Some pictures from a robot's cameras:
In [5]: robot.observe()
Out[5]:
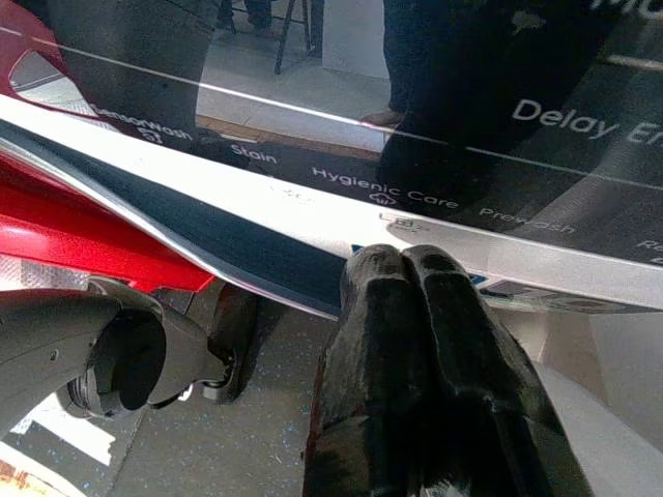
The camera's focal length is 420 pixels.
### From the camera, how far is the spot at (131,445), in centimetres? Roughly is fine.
69 cm.

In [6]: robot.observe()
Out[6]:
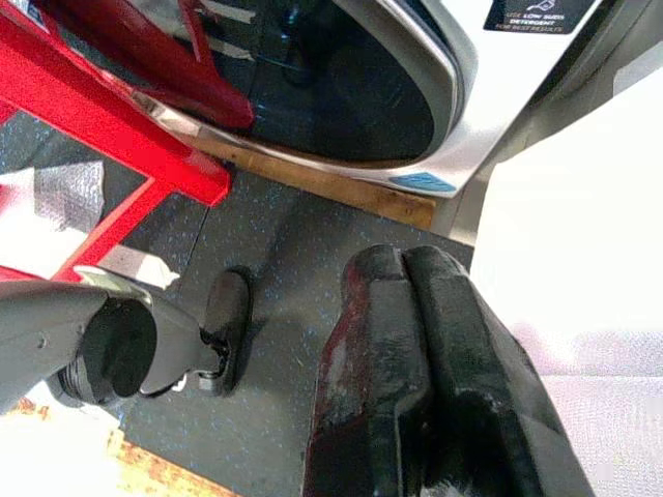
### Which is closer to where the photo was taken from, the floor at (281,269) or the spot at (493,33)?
The spot at (493,33).

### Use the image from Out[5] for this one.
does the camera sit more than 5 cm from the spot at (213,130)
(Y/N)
Y.

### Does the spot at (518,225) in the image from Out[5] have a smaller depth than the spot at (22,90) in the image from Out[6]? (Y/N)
Y.

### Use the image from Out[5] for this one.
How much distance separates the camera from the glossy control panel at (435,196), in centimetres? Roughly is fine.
10 cm.

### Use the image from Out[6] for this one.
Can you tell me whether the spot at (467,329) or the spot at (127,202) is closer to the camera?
The spot at (467,329).

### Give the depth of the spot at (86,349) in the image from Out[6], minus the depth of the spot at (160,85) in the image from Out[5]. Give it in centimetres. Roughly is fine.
19 cm.

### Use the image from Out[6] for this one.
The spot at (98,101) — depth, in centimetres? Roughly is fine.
44 cm.

